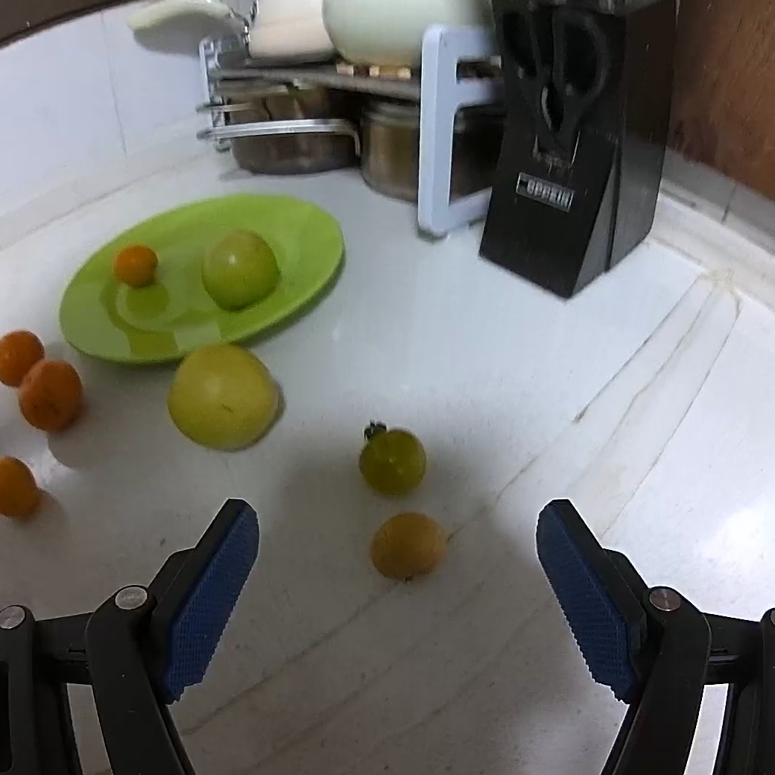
> Tell me the distance between the camera and the small green fruit at [392, 460]. (Unit: mm) Roughly is fine.
About 184 mm
> How far away from the viewer does the green plate at [310, 239] sit? (Unit: mm) Roughly is fine.
About 328 mm
> Which is closer to the camera if you compare the small yellow fruit at [408, 545] and the black knife block at [586, 131]?
The small yellow fruit
> How wide does the small green fruit at [392, 460] measure? (Unit: mm) Roughly is fine.
About 28 mm
> Looking at this photo, what's the depth of the large yellow-green apple at [222, 396]? (Unit: mm) Roughly is fine.
About 184 mm
